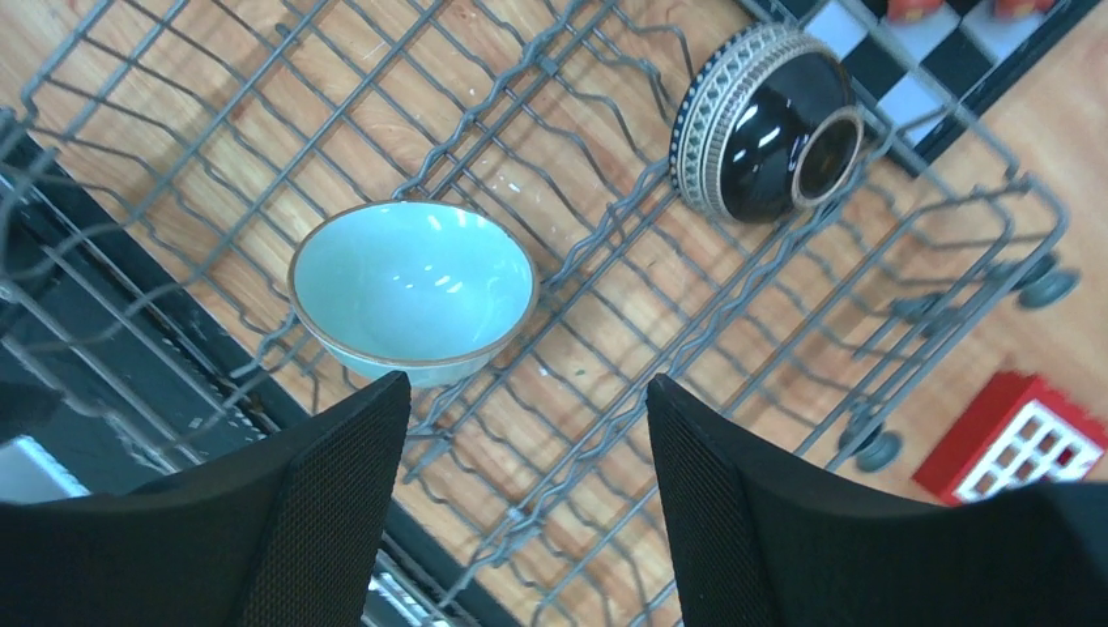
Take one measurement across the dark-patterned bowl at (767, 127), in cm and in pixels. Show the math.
Physical size ~ 9.6 cm
Edges: (680, 109), (860, 139)
Size in the image = sqrt((860 - 680)**2 + (139 - 109)**2) = 182 px
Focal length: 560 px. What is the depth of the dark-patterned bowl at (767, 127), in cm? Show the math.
Depth = focal length * physical size / size in the image = 560 * 9.6 / 182 = 29.5 cm
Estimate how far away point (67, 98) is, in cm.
38.1
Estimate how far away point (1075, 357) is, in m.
0.376
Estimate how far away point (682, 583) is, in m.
0.110
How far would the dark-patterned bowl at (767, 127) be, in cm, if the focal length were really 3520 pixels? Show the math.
Depth = focal length * physical size / size in the image = 3520 * 9.6 / 182 = 185.7 cm
